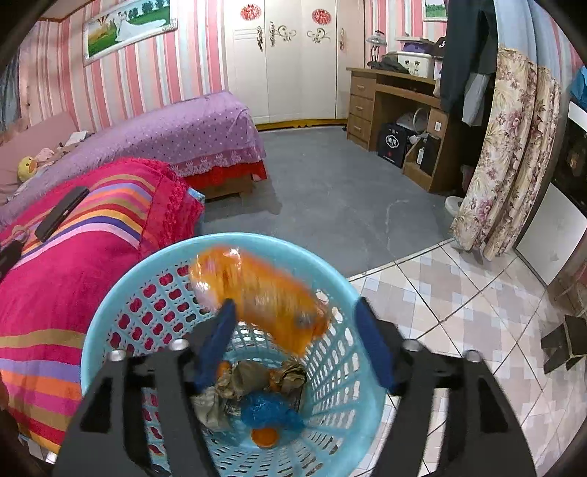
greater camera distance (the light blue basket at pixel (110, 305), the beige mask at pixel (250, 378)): beige mask
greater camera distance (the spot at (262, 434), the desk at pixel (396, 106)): desk at pixel (396, 106)
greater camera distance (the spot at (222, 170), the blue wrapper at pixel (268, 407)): spot at (222, 170)
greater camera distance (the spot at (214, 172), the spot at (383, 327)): spot at (214, 172)
